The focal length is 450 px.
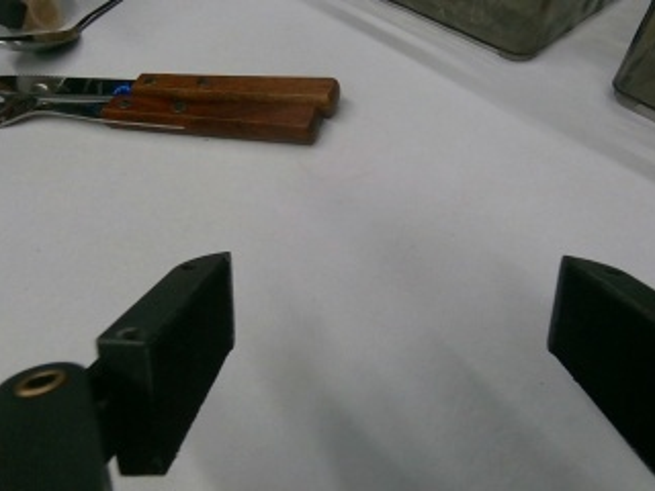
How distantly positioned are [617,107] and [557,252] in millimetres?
83

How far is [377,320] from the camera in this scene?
5.36 inches

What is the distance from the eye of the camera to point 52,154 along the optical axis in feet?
0.660

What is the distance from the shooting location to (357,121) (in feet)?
0.627

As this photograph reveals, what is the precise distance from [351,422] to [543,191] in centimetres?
10.6

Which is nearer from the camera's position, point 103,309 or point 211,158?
point 103,309

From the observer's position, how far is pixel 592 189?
156 mm

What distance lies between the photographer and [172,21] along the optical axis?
0.262 m

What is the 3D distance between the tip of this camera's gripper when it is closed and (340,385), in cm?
3.7

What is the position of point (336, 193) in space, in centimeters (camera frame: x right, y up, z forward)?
(0.4, 2.0, 16.8)

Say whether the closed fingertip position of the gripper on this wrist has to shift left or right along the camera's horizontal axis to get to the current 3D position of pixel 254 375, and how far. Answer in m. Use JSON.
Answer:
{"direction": "left", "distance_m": 0.035}

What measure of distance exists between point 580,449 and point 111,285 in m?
0.151

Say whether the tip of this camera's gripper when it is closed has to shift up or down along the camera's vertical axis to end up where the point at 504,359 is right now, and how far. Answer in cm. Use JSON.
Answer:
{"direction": "down", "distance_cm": 2.6}

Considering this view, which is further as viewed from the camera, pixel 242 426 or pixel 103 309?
pixel 103 309

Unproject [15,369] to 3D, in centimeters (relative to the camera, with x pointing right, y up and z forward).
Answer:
(-9.6, -3.8, 14.1)

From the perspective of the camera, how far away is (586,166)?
0.531 feet

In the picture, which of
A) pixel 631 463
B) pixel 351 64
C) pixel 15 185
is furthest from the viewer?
pixel 351 64

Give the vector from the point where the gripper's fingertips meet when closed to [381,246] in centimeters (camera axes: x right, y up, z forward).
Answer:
(0.5, 0.6, 4.0)

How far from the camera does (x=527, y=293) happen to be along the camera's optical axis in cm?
13.5

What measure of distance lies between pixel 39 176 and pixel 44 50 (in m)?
0.110

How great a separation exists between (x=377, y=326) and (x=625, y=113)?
5.48 inches

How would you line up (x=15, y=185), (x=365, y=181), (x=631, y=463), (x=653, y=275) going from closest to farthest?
(x=631, y=463), (x=653, y=275), (x=365, y=181), (x=15, y=185)

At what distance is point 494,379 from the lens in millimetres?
122

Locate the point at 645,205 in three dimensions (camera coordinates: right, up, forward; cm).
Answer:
(11.1, 1.4, 14.9)

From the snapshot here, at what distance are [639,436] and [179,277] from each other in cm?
8.3

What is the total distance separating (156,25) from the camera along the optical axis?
10.31 inches

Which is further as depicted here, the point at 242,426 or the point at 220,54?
the point at 220,54
